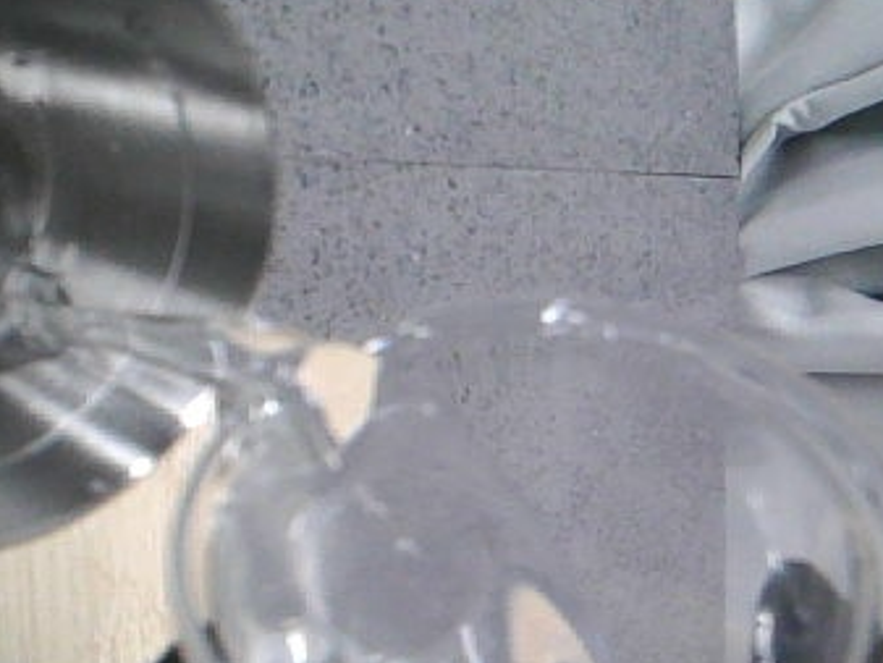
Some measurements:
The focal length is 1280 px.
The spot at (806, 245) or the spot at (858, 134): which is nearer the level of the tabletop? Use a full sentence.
The one that's lower is the spot at (806, 245).
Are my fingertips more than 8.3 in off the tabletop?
no
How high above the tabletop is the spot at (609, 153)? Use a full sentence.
The spot at (609, 153) is 0 in above the tabletop.
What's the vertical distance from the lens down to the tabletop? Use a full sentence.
The camera is 8 in above the tabletop.
